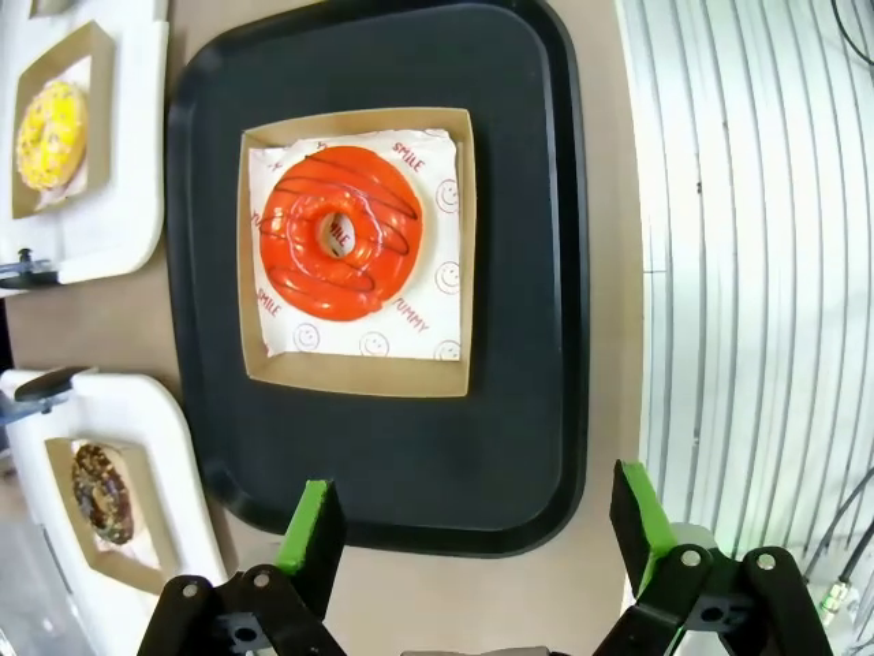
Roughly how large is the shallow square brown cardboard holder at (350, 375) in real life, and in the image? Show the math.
True size ≈ 15.8 cm
Edges: (357, 111), (357, 392)
Size in pixels = 392 - 111 = 281 px
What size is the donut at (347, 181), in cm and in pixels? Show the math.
True size ≈ 9.2 cm
Edges: (302, 310), (379, 156)
Size in pixels = √((379 - 302)² + (310 - 156)²) = 172 px
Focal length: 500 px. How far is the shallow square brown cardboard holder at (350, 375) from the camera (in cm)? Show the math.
Depth = focal length · true size / size in pixels = 500 · 15.8 / 281 = 28.1 cm
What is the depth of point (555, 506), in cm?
28.0
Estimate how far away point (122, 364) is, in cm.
34.9
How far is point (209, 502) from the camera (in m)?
0.346
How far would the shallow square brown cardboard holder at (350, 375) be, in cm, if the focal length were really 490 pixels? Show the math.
Depth = focal length · true size / size in pixels = 490 · 15.8 / 281 = 27.6 cm
